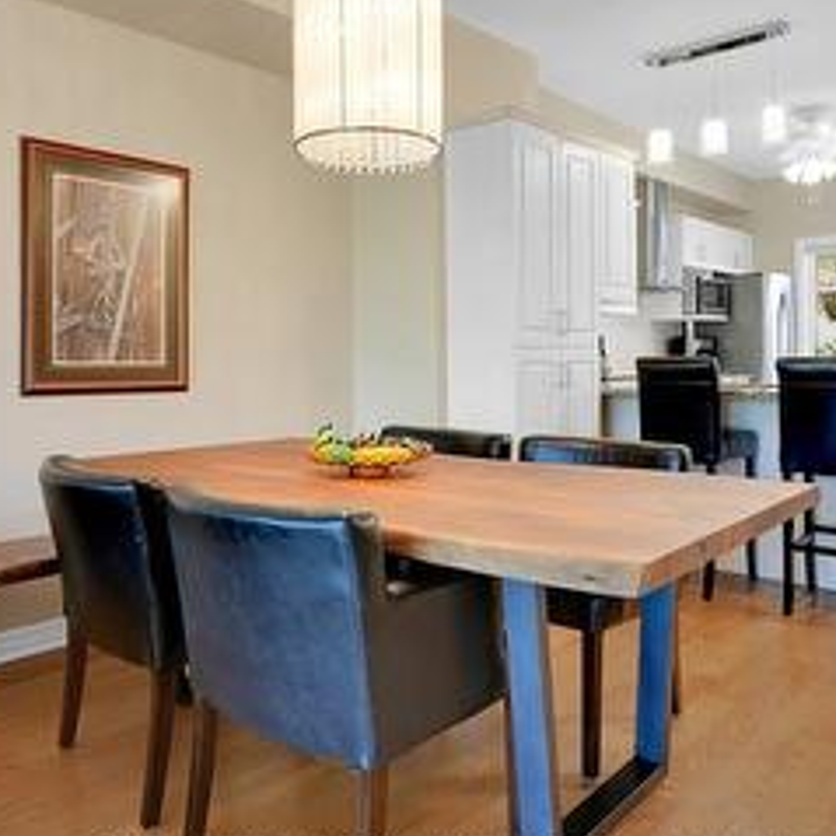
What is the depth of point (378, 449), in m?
2.27
